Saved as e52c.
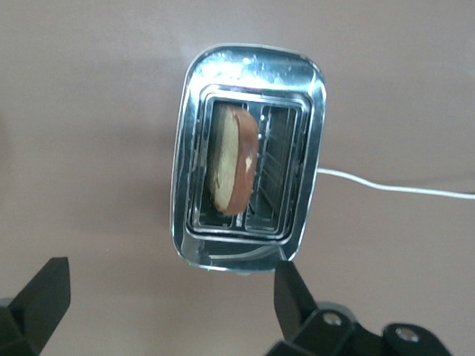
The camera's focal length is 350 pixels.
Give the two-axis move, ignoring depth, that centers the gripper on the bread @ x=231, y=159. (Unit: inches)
right 1.7 in, up 0.9 in
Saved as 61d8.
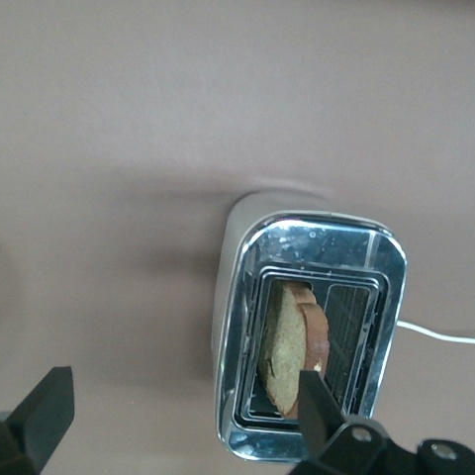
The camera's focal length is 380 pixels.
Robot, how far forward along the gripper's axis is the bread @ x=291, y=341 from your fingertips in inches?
5.7 in
